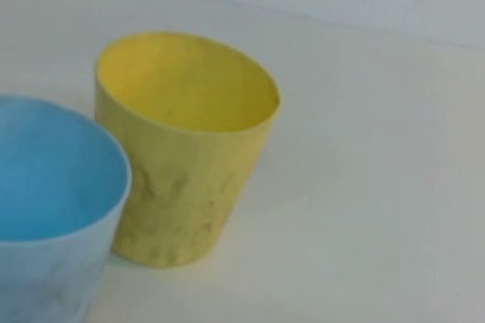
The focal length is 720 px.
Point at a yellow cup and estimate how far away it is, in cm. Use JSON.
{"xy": [185, 144], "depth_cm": 26.7}
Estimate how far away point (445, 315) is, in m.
0.360
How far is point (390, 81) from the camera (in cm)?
52.8
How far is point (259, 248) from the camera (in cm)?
36.1
